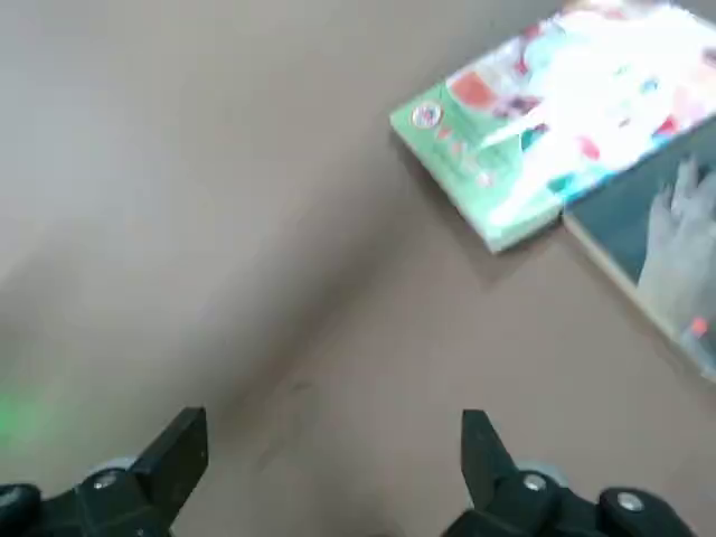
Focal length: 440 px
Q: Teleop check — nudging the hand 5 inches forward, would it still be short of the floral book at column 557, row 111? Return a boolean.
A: true
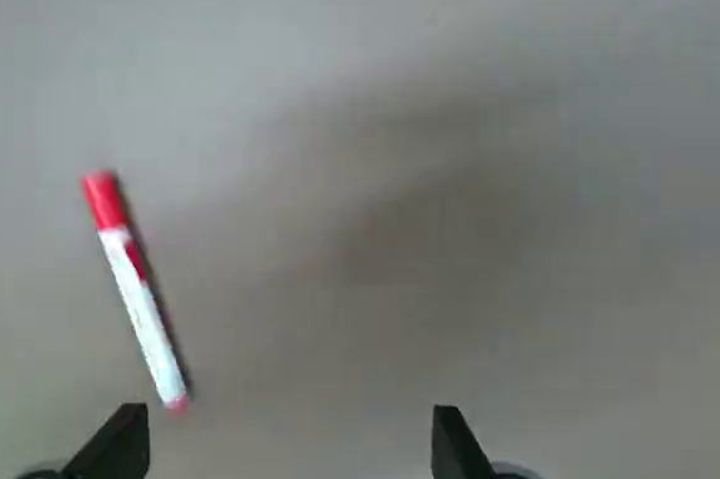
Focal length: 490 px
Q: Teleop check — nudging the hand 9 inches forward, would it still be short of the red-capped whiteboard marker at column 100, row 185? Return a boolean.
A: false
